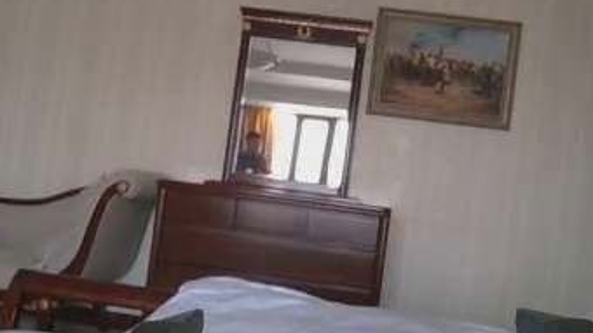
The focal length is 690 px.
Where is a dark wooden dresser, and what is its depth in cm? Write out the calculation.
Position in the image: (318, 244)
Endpoints: (154, 232), (385, 251)
Span in the image = sqrt((385 - 154)^2 + (251 - 232)^2) = 232 px
Real span: about 109.6 cm
Distance = focal length * real span / span in the image = 690 * 109.6 / 232 = 326.0 cm
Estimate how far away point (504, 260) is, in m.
3.594
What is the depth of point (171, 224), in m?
3.257
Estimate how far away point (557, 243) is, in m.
3.585
